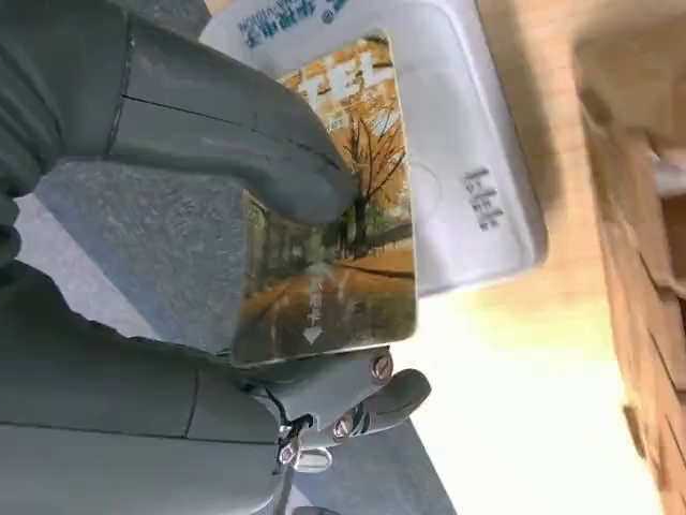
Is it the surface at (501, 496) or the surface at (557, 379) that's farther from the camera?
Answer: Of the pair the surface at (501, 496) and the surface at (557, 379), the one farther out is the surface at (501, 496).
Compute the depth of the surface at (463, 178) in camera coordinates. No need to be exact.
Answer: The surface at (463, 178) is at a depth of 14 cm.
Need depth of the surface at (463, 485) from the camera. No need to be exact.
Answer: Along the camera's viewing axis, the surface at (463, 485) is 31 cm out.
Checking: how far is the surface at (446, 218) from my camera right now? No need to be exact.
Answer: The depth at the surface at (446, 218) is 15 cm.
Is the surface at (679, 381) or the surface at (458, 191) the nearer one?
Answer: Of the surface at (679, 381) and the surface at (458, 191), the one in front from the camera's view is the surface at (679, 381).
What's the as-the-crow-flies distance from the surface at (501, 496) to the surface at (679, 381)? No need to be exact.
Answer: The actual distance between the surface at (501, 496) and the surface at (679, 381) is close to 25 cm.
